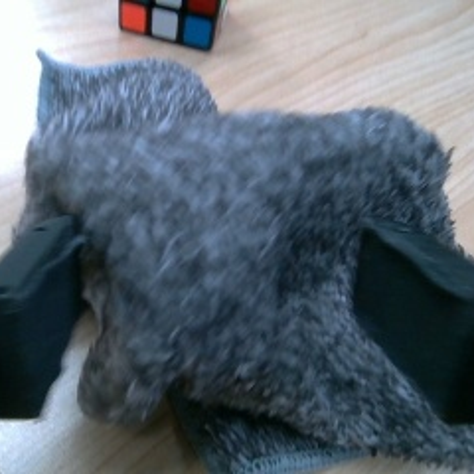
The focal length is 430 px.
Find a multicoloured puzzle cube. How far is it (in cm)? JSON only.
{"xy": [182, 22], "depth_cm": 23.3}
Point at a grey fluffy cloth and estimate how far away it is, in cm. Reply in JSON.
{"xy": [220, 202], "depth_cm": 8.9}
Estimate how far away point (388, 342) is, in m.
0.083
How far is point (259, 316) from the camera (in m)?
0.090
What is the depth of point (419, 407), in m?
0.106
